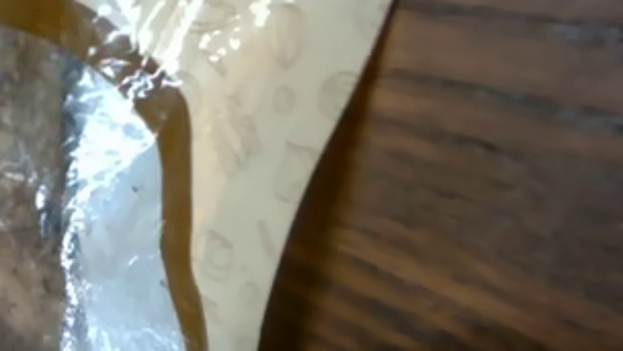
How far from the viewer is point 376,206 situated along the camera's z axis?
0.07m

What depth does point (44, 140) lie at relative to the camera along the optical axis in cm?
8.5

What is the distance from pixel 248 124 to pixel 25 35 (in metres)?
0.03

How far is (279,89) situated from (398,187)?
16mm

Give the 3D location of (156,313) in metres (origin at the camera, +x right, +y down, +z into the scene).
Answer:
(-0.021, 0.018, 0.086)

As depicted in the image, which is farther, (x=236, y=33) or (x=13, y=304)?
(x=13, y=304)

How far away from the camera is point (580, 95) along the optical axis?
59 mm

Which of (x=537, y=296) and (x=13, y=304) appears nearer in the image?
(x=537, y=296)

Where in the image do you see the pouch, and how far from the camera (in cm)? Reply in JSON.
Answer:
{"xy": [66, 134], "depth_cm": 8.4}

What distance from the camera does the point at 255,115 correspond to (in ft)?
0.24

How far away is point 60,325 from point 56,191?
0.069 ft

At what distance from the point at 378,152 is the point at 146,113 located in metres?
0.03

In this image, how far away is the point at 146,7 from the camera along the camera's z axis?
0.246 feet

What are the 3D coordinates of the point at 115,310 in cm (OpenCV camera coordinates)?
(-2.7, 1.9, 8.8)

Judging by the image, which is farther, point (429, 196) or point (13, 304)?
point (13, 304)

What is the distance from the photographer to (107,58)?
79 millimetres

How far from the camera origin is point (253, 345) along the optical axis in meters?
0.08

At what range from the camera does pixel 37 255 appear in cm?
9.1
